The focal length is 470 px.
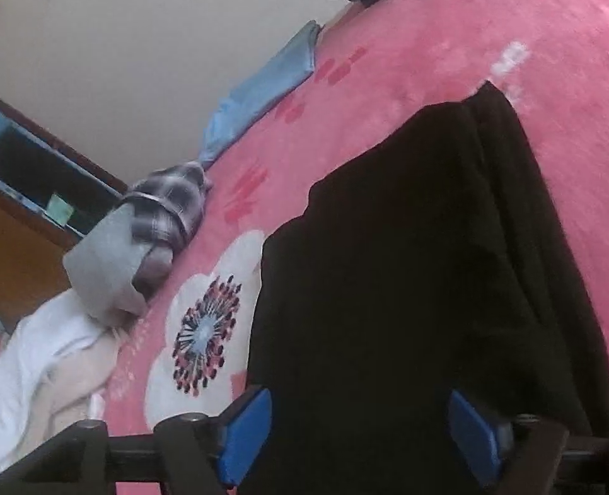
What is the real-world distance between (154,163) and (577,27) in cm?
206.6

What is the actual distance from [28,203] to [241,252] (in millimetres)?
2553

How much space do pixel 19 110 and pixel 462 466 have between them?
2.428 m

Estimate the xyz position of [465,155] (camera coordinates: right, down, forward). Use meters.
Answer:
(0.090, -0.054, 0.255)

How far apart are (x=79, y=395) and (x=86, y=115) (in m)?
1.674

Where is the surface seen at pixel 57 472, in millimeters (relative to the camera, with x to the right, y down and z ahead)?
(-49, 41, 74)

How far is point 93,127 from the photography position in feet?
6.528

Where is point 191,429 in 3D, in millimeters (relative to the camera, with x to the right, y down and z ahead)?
(-25, 38, 93)

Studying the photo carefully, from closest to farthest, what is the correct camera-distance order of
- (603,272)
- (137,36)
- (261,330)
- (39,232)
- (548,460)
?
(548,460) → (603,272) → (261,330) → (137,36) → (39,232)

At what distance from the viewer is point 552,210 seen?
0.208 m

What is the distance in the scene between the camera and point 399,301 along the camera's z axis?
0.807 ft

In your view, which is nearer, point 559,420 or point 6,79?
point 559,420

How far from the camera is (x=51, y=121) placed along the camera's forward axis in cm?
197.4

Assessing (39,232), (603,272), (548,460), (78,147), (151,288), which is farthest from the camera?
(39,232)

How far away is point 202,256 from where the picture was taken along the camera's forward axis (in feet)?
1.970

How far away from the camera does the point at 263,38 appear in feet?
5.277

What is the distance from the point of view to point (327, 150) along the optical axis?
0.471 m

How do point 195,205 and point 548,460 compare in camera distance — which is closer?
point 548,460

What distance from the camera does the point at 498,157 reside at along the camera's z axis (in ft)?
0.793

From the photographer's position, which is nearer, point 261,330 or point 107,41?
point 261,330

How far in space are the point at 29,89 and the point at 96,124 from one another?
402 millimetres

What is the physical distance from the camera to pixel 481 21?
1.183ft

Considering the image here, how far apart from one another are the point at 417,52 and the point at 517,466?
432 millimetres
